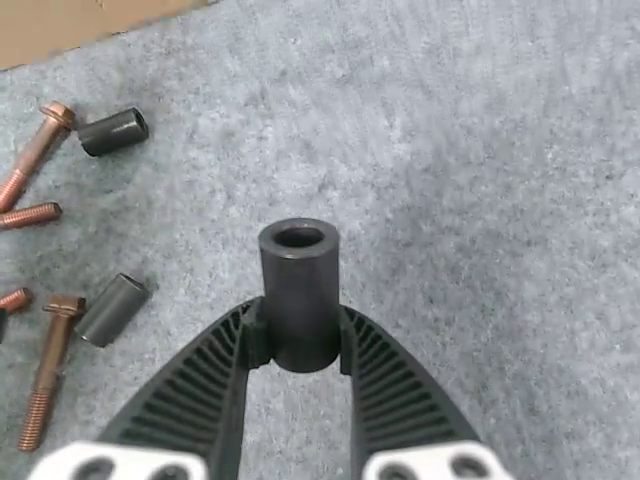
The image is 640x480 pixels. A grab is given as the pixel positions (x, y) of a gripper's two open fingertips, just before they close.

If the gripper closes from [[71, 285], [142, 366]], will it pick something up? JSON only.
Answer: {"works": false, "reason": "blocked"}

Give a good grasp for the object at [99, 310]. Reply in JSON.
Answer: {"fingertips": [[103, 263], [135, 366]]}

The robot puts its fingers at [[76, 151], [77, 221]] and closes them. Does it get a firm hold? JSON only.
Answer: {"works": false, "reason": "slips"}

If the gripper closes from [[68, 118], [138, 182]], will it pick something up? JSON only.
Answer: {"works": false, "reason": "blocked"}

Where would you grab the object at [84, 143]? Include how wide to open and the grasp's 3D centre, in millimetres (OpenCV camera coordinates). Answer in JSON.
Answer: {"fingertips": [[112, 108], [124, 171]], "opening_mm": 45, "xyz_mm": [-123, -59, 264]}

